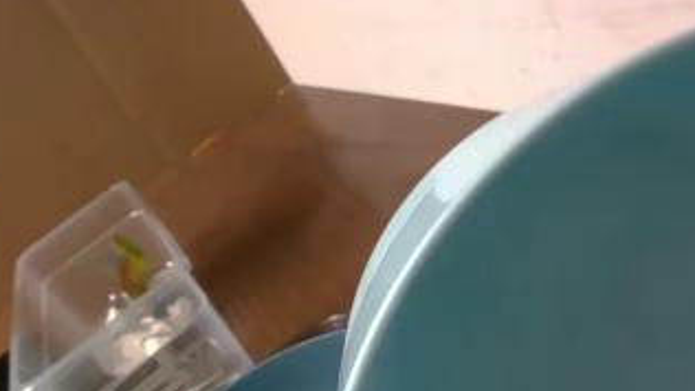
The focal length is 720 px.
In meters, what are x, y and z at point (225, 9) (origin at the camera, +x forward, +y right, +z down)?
(1.027, -0.175, -0.265)

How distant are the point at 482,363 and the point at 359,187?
523 millimetres

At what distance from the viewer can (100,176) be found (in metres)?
0.996

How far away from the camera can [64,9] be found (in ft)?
3.090

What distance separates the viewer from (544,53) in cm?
51.0

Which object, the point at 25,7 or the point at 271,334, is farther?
the point at 25,7

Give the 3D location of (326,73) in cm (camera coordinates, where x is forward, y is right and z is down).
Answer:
(93.1, -2.8, -15.6)

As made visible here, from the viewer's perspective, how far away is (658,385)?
0.130 m

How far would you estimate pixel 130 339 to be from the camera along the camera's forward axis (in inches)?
16.61

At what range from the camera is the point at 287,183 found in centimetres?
74.9

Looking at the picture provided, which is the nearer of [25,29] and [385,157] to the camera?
[385,157]

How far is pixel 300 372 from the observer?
371mm

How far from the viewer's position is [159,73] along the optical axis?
100.6cm

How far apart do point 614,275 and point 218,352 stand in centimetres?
35.9

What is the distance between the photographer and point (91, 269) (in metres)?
0.677

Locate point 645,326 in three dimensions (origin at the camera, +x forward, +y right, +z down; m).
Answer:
(0.128, 0.053, 0.023)

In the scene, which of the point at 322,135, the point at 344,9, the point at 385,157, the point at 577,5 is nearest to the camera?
the point at 577,5

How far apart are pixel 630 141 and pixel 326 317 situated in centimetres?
38.6

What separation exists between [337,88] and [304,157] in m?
0.175

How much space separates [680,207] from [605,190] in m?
0.014

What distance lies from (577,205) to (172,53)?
955mm

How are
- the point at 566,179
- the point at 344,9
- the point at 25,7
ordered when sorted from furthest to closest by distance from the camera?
1. the point at 25,7
2. the point at 344,9
3. the point at 566,179

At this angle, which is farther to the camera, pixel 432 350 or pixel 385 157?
pixel 385 157
